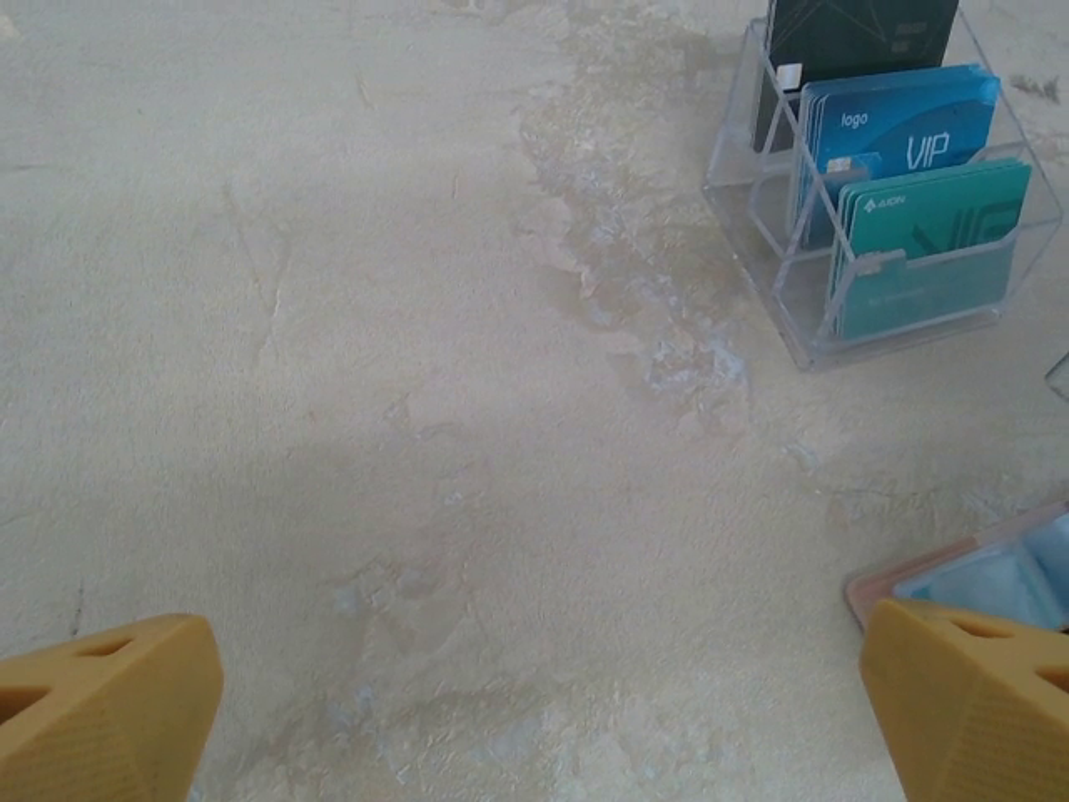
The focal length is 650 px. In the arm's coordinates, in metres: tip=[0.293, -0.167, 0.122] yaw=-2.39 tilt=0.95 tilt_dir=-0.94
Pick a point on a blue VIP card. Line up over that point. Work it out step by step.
Blue VIP card: at (899, 124)
Where the gripper would land: (469, 686)
Error right in the image: about 0.146 m
Error up in the image: about 0.192 m
Image right, in the arm's axes = (cos(yaw), sin(yaw)) = (cos(-2.39), sin(-2.39)) = (-0.731, -0.683)
Image up, in the arm's axes = (-sin(yaw), cos(yaw)) = (0.683, -0.731)
Move = error right * image right + error up * image up = 0.146 * (-0.731, -0.683) + 0.192 * (0.683, -0.731) = (0.024, -0.240) m
Goal = tip + move = (0.293, -0.167) + (0.024, -0.240) = (0.317, -0.407) m
Distance to move = sqrt(0.024^2 + (-0.240)^2) = 0.241 m
Lined up to begin with (within 0.02 m)? 0.241 >= 0.02, so no
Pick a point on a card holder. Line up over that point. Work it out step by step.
Card holder: at (807, 288)
Where the gripper would land: (469, 686)
Error right in the image: about 0.130 m
Error up in the image: about 0.152 m
Image right, in the arm's axes = (cos(yaw), sin(yaw)) = (cos(-2.39), sin(-2.39)) = (-0.731, -0.683)
Image up, in the arm's axes = (-sin(yaw), cos(yaw)) = (0.683, -0.731)
Move = error right * image right + error up * image up = 0.130 * (-0.731, -0.683) + 0.152 * (0.683, -0.731) = (0.009, -0.200) m
Goal = tip + move = (0.293, -0.167) + (0.009, -0.200) = (0.302, -0.367) m
Distance to move = sqrt(0.009^2 + (-0.200)^2) = 0.200 m
Lined up to begin with (within 0.02 m)? 0.200 >= 0.02, so no
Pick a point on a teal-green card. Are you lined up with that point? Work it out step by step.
Teal-green card: at (932, 213)
Where the gripper would land: (469, 686)
Error right in the image: about 0.160 m
Error up in the image: about 0.162 m
Image right, in the arm's axes = (cos(yaw), sin(yaw)) = (cos(-2.39), sin(-2.39)) = (-0.731, -0.683)
Image up, in the arm's axes = (-sin(yaw), cos(yaw)) = (0.683, -0.731)
Move = error right * image right + error up * image up = 0.160 * (-0.731, -0.683) + 0.162 * (0.683, -0.731) = (-0.006, -0.228) m
Goal = tip + move = (0.293, -0.167) + (-0.006, -0.228) = (0.287, -0.395) m
Distance to move = sqrt((-0.006)^2 + (-0.228)^2) = 0.228 m
Lined up (within 0.02 m)? 0.228 >= 0.02, so no
